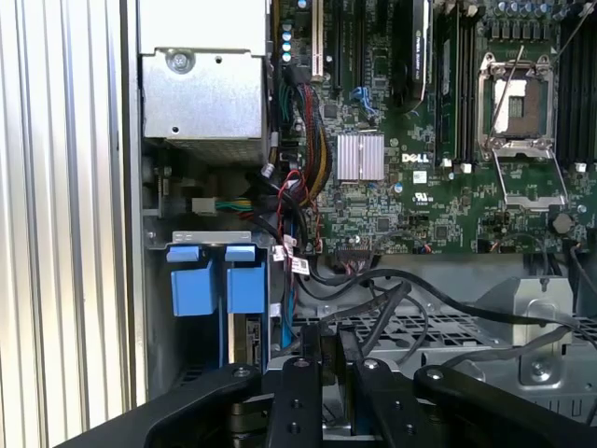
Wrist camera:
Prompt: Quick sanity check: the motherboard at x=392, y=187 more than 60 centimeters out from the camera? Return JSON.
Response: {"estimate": false}

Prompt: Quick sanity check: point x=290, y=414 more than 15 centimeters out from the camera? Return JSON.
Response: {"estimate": false}

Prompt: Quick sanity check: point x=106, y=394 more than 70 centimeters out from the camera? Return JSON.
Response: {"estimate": false}

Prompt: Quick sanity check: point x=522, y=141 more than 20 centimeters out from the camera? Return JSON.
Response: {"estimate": true}

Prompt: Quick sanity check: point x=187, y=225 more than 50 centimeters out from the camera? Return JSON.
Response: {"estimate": false}

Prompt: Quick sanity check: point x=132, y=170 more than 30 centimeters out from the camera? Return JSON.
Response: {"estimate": false}

